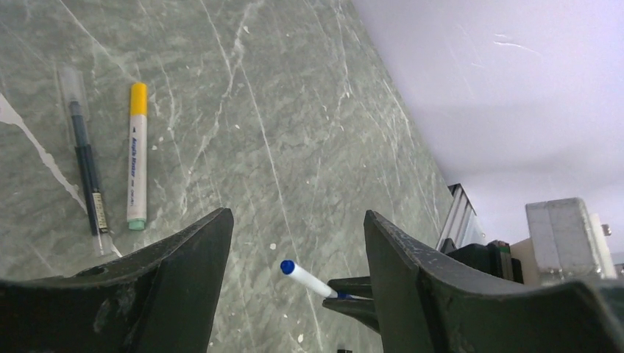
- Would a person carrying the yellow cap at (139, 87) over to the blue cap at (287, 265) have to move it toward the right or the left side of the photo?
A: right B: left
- A: right
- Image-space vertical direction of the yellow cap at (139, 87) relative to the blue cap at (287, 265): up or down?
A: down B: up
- B: up
